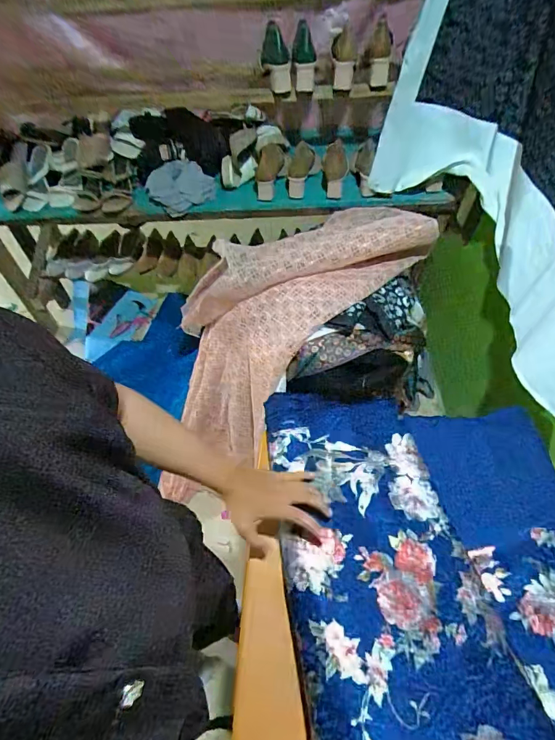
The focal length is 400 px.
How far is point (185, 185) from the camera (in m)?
1.129
